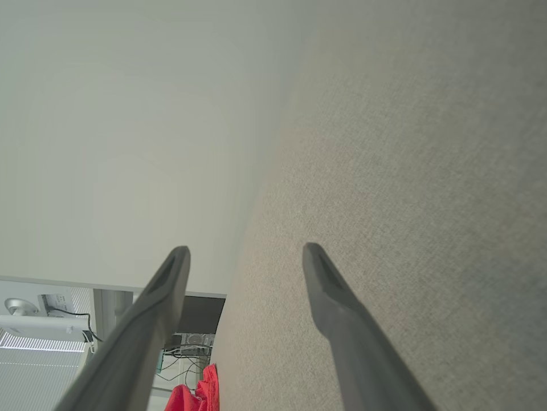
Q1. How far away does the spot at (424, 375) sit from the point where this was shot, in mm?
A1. 128 millimetres

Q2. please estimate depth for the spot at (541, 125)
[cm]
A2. 10.8 centimetres

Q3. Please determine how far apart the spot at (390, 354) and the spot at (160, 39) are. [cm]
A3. 69.3 centimetres

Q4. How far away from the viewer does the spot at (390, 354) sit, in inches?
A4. 2.5 inches

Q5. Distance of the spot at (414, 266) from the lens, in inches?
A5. 5.7 inches

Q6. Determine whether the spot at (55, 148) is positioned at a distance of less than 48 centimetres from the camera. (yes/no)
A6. No

